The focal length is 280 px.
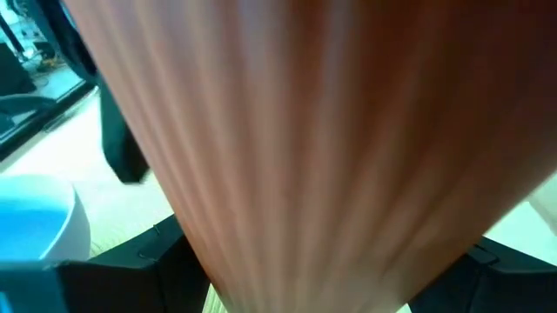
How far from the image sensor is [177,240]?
2.62 inches

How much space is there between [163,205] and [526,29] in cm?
31.5

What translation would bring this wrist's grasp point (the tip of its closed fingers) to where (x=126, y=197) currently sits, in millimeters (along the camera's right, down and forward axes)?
(-183, 24, 205)

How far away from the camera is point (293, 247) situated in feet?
0.200

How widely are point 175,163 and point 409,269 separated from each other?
0.188ft

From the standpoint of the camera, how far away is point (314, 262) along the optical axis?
6.3 cm

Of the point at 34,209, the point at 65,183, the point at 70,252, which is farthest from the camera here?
the point at 34,209

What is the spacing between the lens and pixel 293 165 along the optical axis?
0.161ft

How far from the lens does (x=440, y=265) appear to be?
0.215 feet

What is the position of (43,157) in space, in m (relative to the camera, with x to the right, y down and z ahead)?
(-0.338, -0.002, 0.396)

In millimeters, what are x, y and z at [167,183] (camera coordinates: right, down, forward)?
(-25, 5, 63)

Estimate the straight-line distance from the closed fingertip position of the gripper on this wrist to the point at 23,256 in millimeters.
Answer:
275

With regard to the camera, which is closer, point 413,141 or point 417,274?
point 413,141

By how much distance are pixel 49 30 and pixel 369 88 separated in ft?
0.417

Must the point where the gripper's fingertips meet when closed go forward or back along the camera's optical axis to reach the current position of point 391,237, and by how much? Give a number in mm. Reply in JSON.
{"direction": "back", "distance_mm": 52}

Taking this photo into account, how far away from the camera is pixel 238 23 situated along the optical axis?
3.7 centimetres

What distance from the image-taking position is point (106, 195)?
322 mm

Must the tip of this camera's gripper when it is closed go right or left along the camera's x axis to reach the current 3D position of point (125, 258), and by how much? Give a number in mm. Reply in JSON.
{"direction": "left", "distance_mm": 42}

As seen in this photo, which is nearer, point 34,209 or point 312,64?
point 312,64

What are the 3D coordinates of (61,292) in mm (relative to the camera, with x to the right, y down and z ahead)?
(-28, 17, 35)

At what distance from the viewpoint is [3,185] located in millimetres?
233

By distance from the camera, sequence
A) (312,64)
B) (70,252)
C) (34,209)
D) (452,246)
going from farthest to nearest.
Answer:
(34,209), (70,252), (452,246), (312,64)

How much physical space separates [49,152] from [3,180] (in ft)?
0.664

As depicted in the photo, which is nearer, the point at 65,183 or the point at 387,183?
the point at 387,183

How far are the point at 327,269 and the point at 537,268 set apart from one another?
0.138 feet

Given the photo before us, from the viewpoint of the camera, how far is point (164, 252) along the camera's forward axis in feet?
0.199
